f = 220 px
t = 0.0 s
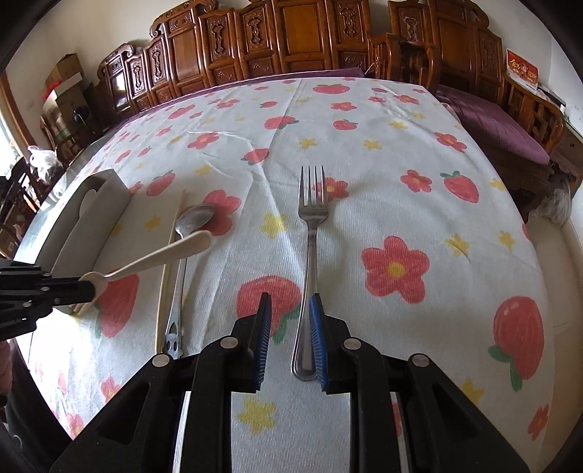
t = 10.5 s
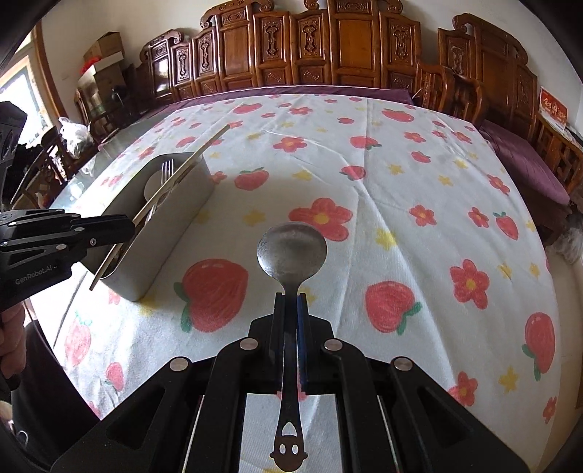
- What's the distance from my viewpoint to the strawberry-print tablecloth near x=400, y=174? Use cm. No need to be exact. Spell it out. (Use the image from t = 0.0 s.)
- Twenty-one centimetres
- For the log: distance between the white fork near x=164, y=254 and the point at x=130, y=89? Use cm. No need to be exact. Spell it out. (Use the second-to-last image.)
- One hundred eighty-four centimetres
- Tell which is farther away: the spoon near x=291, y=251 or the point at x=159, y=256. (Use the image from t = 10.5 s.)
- The point at x=159, y=256
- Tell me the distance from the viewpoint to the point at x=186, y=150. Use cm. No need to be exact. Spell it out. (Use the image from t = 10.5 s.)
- Forty-one centimetres
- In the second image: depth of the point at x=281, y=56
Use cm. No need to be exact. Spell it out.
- Ninety-three centimetres
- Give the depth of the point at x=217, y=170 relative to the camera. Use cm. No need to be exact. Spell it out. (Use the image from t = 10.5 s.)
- Thirty-three centimetres
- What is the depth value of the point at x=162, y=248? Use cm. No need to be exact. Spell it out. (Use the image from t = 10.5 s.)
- Twenty-three centimetres
